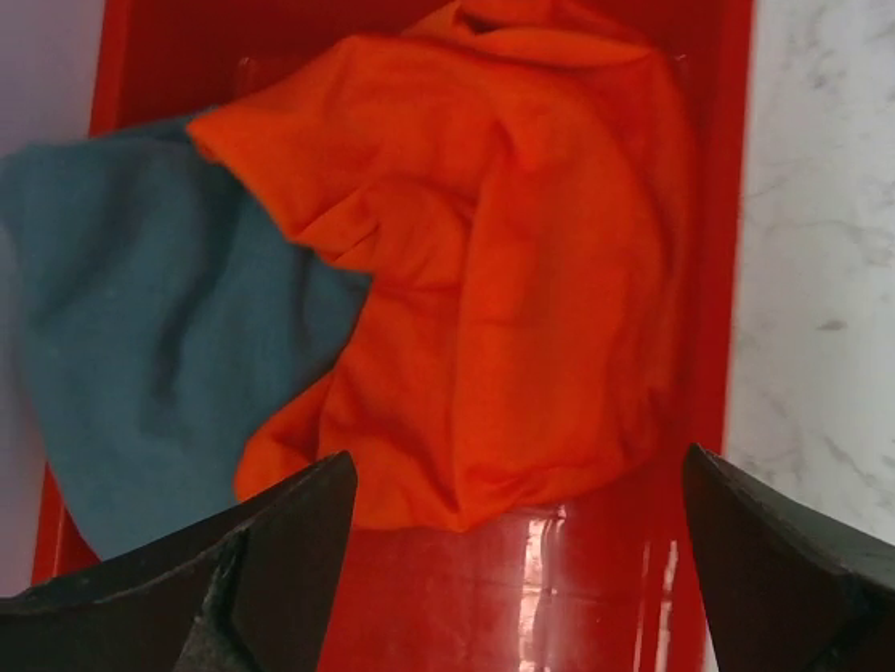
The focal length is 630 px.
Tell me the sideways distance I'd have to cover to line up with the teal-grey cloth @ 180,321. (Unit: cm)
left 15.0
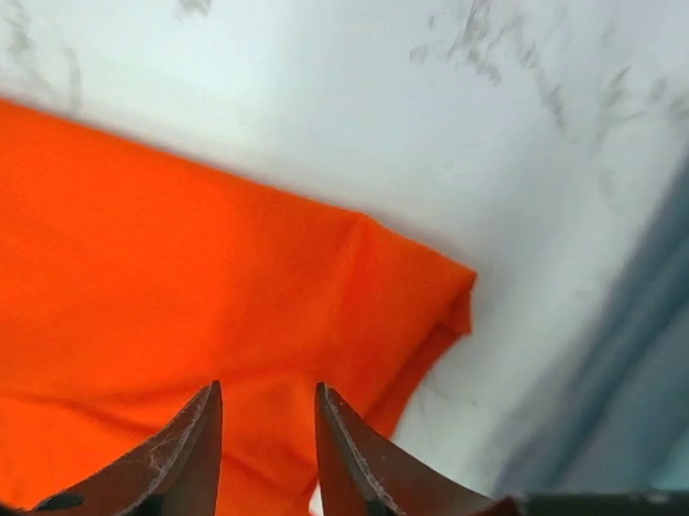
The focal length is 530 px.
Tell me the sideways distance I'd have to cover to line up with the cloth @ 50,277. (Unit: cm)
left 8.7
